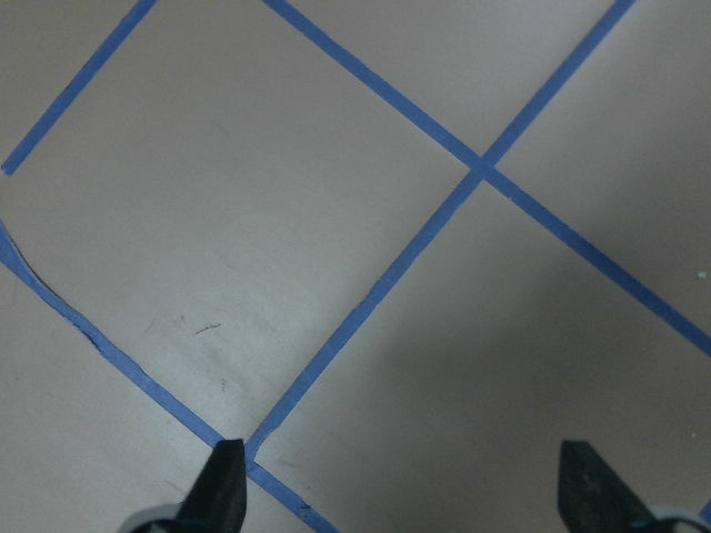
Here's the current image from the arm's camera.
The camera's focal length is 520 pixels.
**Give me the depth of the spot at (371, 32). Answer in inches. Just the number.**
13.1

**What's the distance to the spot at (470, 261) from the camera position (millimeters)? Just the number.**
325

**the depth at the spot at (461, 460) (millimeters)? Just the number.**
321

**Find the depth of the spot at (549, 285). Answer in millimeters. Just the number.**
322

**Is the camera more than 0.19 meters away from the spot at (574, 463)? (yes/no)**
No

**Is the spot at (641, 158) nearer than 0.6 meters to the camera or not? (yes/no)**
Yes

